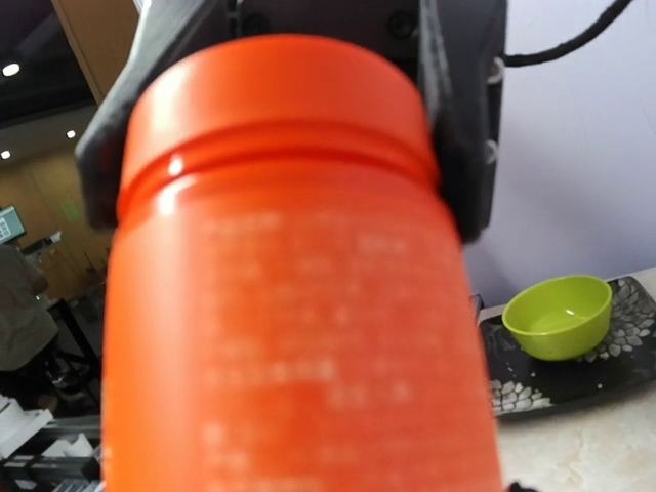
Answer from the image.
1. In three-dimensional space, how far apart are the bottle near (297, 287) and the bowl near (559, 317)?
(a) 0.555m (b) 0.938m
(a)
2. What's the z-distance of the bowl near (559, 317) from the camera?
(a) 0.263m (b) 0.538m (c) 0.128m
(b)
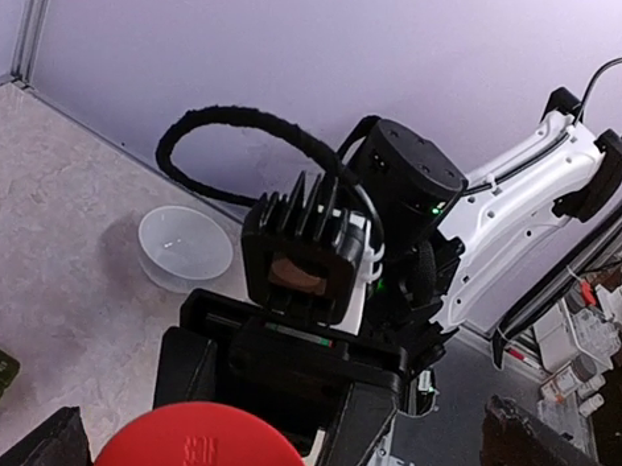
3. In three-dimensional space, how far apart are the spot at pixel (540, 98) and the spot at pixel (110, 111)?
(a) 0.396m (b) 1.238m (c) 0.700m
(c)
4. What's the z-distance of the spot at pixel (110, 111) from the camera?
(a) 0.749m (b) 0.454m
(a)
